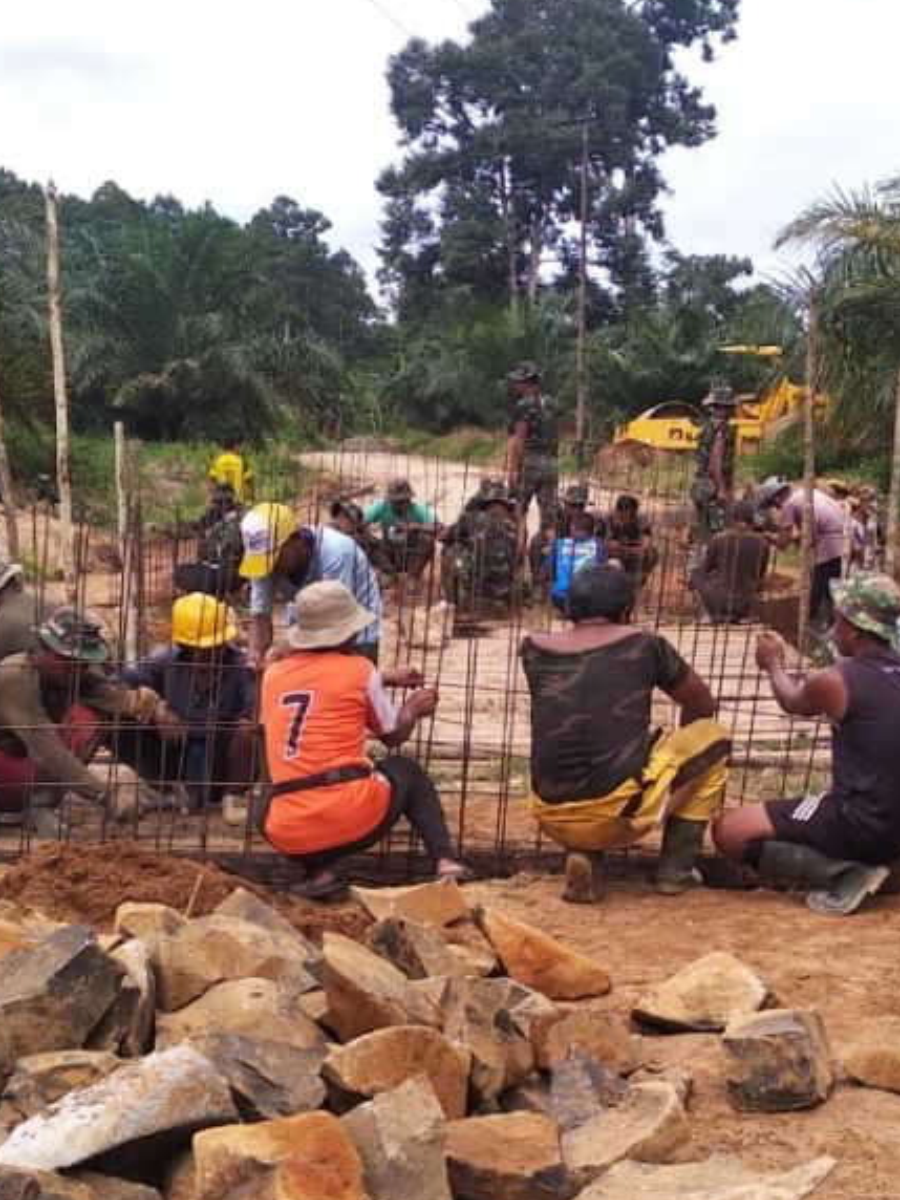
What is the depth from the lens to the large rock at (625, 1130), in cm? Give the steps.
Edges: (560, 1147), (687, 1114)
True size across the view ≈ 26.1 cm
Apparent size = √((687 − 560)² + (1147 − 1114)²) = 131 px
Focal length ≈ 1640 px
Distance = focal length × true size / apparent size = 1640 × 26.1 / 131 = 326.7 cm
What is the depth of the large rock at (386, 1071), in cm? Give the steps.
Edges: (324, 1058), (470, 1078)
True size across the view ≈ 28.7 cm
Apparent size = √((470 − 324)² + (1078 − 1058)²) = 147 px
Distance = focal length × true size / apparent size = 1640 × 28.7 / 147 = 320.2 cm
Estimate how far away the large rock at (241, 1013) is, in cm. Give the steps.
Edges: (156, 1025), (322, 1031)
True size across the view ≈ 35.5 cm
Apparent size = √((322 − 156)² + (1031 − 1025)²) = 166 px
Distance = focal length × true size / apparent size = 1640 × 35.5 / 166 = 350.7 cm
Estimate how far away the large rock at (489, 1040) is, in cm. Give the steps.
Edges: (435, 1011), (553, 1011)
True size across the view ≈ 25.8 cm
Apparent size = 553 − 435 = 118 px
Distance = focal length × true size / apparent size = 1640 × 25.8 / 118 = 358.6 cm
